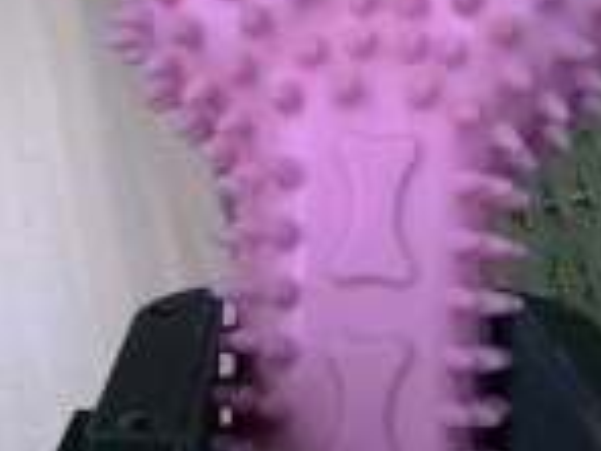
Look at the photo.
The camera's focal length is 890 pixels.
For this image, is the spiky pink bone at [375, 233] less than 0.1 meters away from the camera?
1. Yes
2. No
1
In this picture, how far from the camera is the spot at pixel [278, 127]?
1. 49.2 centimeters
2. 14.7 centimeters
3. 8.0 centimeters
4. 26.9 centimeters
3
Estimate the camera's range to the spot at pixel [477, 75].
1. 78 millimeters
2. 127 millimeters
1
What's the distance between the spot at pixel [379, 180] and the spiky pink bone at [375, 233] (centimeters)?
0.5 centimeters
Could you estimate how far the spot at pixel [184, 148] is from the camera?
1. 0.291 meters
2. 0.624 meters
1
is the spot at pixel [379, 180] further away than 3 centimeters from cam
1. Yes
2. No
1
